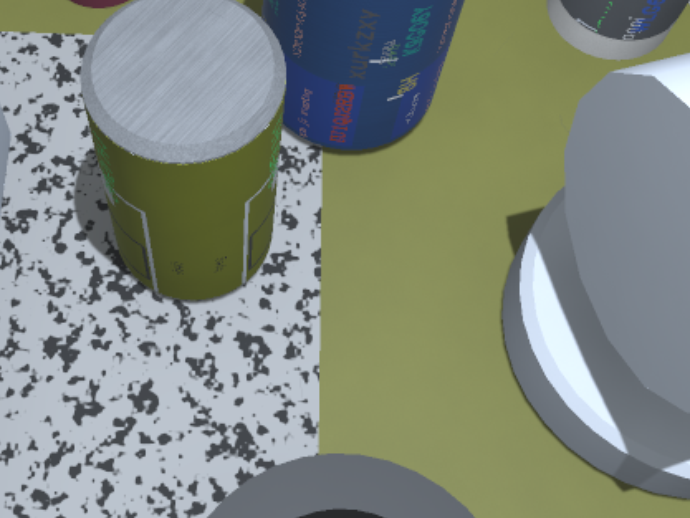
Q1. How far away from the viewer does the can @ <187, 138> sit, in m? Number only.
A1. 0.312

Q2. How long would a straight line from the can @ <187, 138> to point <128, 338> be, in m? Number only.
A2. 0.127

Q3. Of point <551, 15> and point <449, 345>, which one is farther from the camera?
A3. point <551, 15>

Q4. depth from camera for point <583, 328>
(Unit: m) Number only.
A4. 0.397

Q5. Need to know the nearer one: point <144, 163> or point <419, 80>.
A5. point <144, 163>

